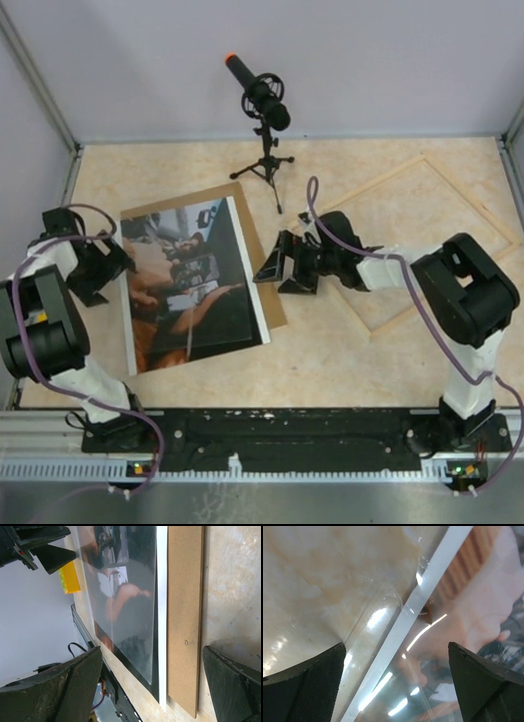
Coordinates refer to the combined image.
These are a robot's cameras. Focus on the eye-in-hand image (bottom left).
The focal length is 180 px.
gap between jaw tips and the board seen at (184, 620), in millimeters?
38mm

